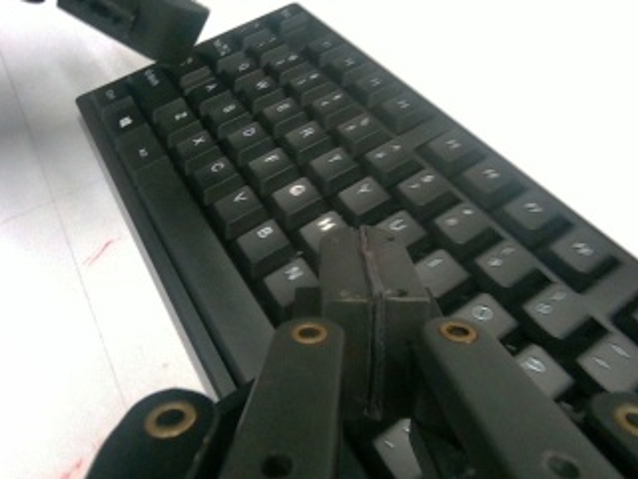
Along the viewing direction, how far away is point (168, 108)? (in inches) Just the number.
7.4
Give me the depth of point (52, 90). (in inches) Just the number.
9.2
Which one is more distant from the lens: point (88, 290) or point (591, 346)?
point (88, 290)
